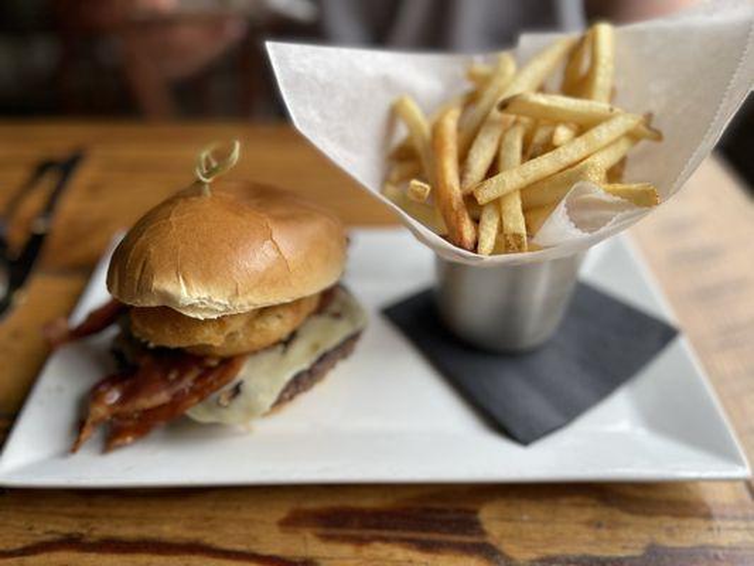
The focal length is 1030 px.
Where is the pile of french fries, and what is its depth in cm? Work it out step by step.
Location: (517, 147)
Opposite edges: (398, 204), (610, 99)
Size in the image = √((610 − 398)² + (204 − 99)²) = 237 px
Actual size ≈ 10.9 cm
Distance from the camera = focal length × actual size ÷ size in the image = 1030 × 10.9 ÷ 237 = 47.4 cm
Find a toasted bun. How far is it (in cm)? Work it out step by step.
Location: (227, 251)
Opposite edges: (111, 265), (343, 237)
Size in the image = √((343 − 111)² + (265 − 237)²) = 234 px
Actual size ≈ 10.5 cm
Distance from the camera = focal length × actual size ÷ size in the image = 1030 × 10.5 ÷ 234 = 46.2 cm
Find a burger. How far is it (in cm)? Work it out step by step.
Location: (218, 310)
Opposite edges: (74, 443), (340, 222)
Size in the image = √((340 − 74)² + (443 − 222)²) = 346 px
Actual size ≈ 16.0 cm
Distance from the camera = focal length × actual size ÷ size in the image = 1030 × 16.0 ÷ 346 = 47.6 cm
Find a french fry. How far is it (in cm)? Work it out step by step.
Location: (556, 159)
Opposite edges: (477, 197), (641, 116)
Size in the image = √((641 − 477)² + (197 − 116)²) = 183 px
Actual size ≈ 8.1 cm
Distance from the camera = focal length × actual size ÷ size in the image = 1030 × 8.1 ÷ 183 = 45.6 cm
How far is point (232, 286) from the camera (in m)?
0.452
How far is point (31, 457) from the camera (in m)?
0.466
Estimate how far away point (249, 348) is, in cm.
48.3
